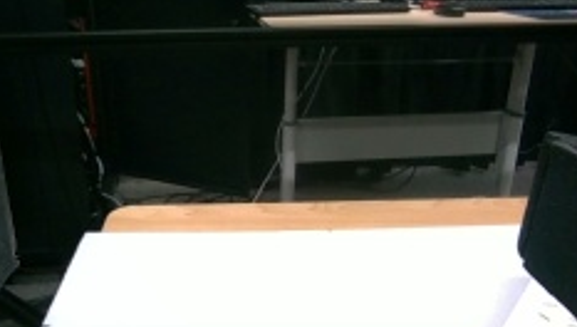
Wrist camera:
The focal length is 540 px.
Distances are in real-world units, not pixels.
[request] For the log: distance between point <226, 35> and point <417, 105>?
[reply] 1.48 meters
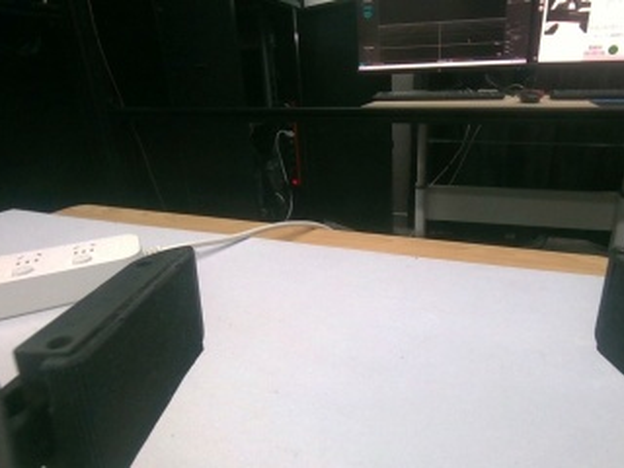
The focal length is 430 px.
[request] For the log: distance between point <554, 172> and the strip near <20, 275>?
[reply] 2.17 meters
